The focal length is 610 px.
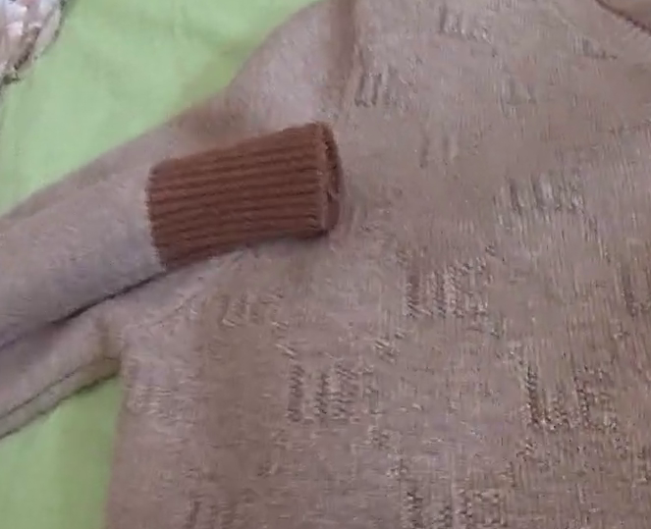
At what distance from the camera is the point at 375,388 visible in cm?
17.1

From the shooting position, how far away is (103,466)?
8.16 inches

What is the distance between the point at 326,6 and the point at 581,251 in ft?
0.614

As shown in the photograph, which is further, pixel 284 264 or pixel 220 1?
pixel 220 1

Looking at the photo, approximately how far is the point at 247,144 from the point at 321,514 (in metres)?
0.136

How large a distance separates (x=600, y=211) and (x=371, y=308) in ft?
0.269

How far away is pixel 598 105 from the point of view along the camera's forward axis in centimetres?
22.1

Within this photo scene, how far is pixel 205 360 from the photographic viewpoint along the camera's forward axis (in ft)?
0.649

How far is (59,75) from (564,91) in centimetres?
34.7

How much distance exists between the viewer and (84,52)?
403 mm

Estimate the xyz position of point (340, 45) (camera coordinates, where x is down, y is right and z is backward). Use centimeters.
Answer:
(-10.4, 0.4, -27.5)

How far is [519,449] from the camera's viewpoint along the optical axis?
147 millimetres

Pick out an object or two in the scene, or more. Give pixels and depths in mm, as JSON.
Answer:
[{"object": "brown cuff", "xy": [244, 193], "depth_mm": 220}, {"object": "beige knit sweater", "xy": [588, 370], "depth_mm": 155}]

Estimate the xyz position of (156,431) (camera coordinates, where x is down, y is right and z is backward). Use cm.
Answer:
(5.1, -5.6, -18.5)

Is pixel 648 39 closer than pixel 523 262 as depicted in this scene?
No

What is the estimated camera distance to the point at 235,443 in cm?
17.4

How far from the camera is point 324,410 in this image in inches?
6.74
